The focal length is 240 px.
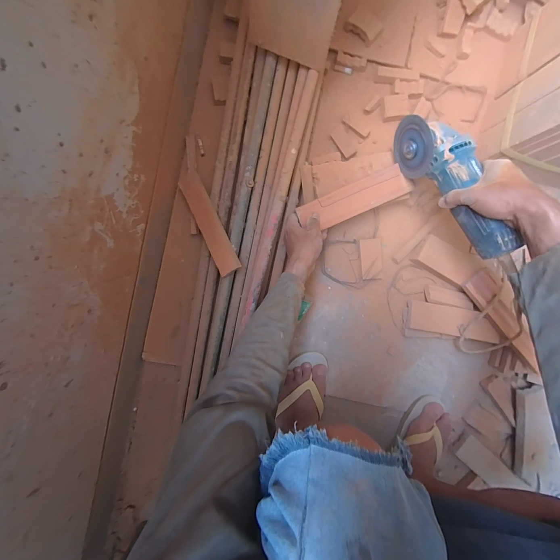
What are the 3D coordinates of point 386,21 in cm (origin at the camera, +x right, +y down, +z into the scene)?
(22.2, -53.8, 50.6)

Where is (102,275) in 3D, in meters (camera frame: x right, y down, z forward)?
(-0.252, -0.006, 0.345)

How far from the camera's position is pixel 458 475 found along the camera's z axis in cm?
58.6

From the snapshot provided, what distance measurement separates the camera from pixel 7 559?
0.29 m

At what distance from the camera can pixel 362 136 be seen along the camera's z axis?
53.2cm

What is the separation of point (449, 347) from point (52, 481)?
2.512 ft

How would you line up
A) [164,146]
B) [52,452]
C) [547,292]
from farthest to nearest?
[164,146]
[52,452]
[547,292]

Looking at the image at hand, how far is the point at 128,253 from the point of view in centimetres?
39.9

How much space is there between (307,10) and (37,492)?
787mm

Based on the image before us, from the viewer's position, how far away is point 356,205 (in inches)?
18.86

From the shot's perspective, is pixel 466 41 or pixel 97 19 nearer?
pixel 97 19

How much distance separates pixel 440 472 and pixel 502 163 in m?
0.69

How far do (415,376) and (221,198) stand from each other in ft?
1.94

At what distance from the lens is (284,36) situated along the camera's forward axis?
0.42m

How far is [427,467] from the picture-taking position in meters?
0.52

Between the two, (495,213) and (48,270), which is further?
(495,213)

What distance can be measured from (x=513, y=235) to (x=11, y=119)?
58.6cm

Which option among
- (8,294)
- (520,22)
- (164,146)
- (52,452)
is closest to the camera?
(8,294)

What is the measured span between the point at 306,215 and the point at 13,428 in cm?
49.4

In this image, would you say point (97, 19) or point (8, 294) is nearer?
point (8, 294)

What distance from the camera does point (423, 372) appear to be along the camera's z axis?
0.57 m

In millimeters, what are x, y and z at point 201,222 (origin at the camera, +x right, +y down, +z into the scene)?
(-156, -114, 487)

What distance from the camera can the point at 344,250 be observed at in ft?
1.81
